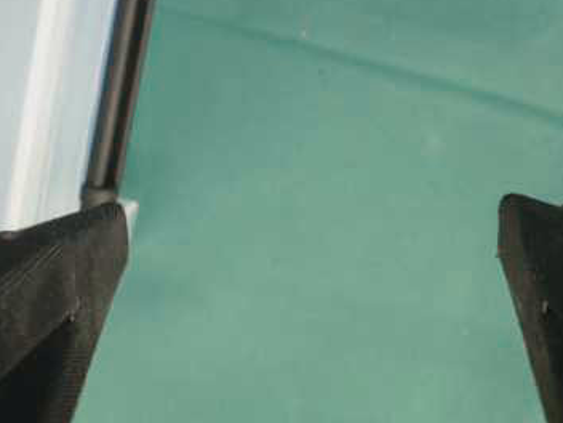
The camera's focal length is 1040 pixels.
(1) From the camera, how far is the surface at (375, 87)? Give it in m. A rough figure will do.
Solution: About 0.37 m from the camera.
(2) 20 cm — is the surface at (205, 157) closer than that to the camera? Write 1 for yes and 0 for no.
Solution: 0
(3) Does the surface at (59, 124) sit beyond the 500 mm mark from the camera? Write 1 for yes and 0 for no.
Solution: 0
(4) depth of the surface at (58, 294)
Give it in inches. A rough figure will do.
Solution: Estimated at 5 in.
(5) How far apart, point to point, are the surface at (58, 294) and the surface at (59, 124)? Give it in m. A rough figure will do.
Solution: Around 0.09 m, point to point.
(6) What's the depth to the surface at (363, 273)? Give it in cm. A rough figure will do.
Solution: It's roughly 39 cm from the lens.
